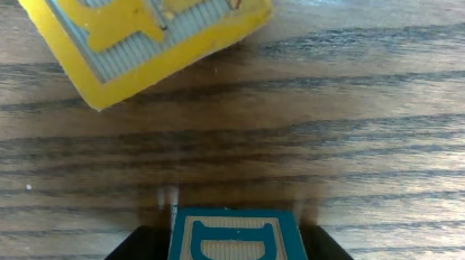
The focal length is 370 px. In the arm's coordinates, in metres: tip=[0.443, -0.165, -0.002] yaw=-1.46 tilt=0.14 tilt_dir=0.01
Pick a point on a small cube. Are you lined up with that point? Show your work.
Small cube: pixel (240, 259)
Where the gripper would land: (217, 241)
Error right in the picture ~ 0.005 m
Error up in the picture ~ 0.009 m, ignoring height (the point only appears below the landing spot because of the viewpoint)
Picture right, in the arm's axes = (cos(yaw), sin(yaw)) = (cos(-1.46), sin(-1.46)) = (0.111, -0.994)
Picture up, in the arm's axes = (-sin(yaw), cos(yaw)) = (0.994, 0.111)
Move = error right * picture right + error up * picture up = 0.005 * (0.111, -0.994) + 0.009 * (0.994, 0.111) = (0.010, -0.004) m
New position = tip + move = (0.443, -0.165) + (0.010, -0.004) = (0.453, -0.169) m
Length of the move = sqrt(0.010**2 + (-0.004)**2) = 0.011 m
Lined up (within 0.02 m)? 0.011 < 0.02, so yes
